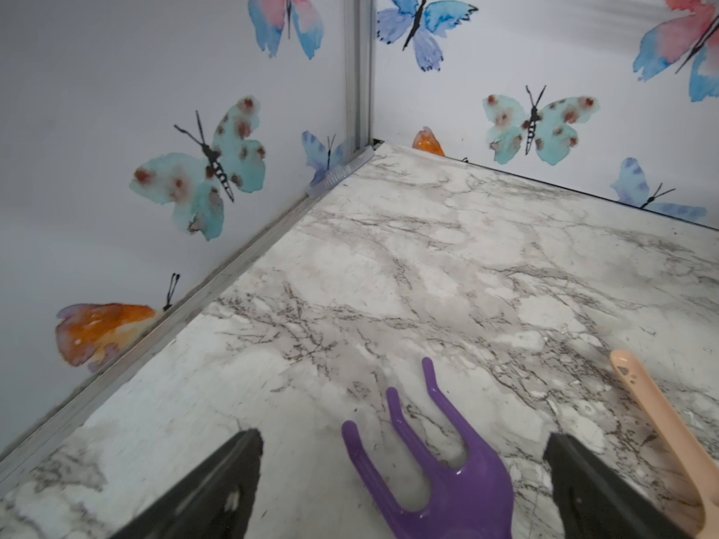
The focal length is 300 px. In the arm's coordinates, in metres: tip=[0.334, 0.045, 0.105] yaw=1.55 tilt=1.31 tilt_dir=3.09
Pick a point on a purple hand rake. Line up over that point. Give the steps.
Purple hand rake: pixel (439, 487)
Where the gripper would land: (385, 519)
Offset right in the picture ≈ 0.029 m
Offset up in the picture ≈ 0.015 m
Picture right, in the arm's axes = (cos(yaw), sin(yaw)) = (cos(1.55), sin(1.55)) = (0.021, 1.000)
Picture up, in the arm's axes = (-sin(yaw), cos(yaw)) = (-1.000, 0.021)
Move = offset right · picture right + offset up · picture up = 0.029 · (0.021, 1.000) + 0.015 · (-1.000, 0.021) = (-0.014, 0.029) m
Target = tip + move = (0.334, 0.045) + (-0.014, 0.029) = (0.320, 0.074) m
Length of the move = √((-0.014)² + 0.029²) = 0.032 m
Lined up to begin with (within 0.02 m)? 0.032 ≥ 0.02, so no
